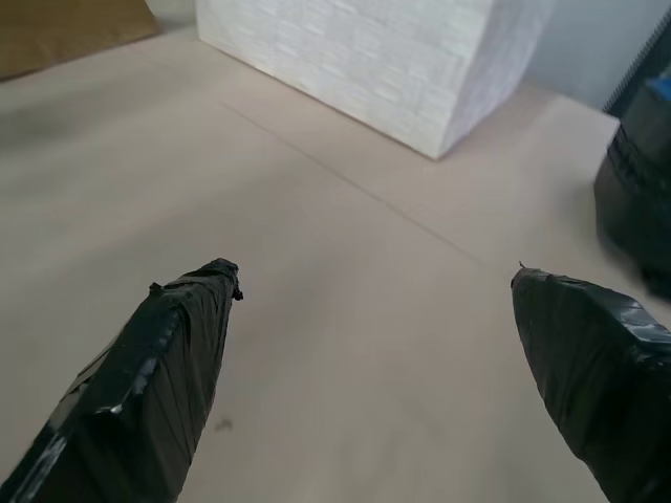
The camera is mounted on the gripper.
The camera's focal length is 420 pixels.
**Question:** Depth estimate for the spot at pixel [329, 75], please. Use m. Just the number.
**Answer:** 0.412

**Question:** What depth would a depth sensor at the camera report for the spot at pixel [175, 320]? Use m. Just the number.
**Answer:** 0.067

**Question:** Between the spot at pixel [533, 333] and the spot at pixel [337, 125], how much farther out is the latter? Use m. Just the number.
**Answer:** 0.324

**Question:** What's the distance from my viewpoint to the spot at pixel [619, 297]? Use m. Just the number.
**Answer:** 0.073

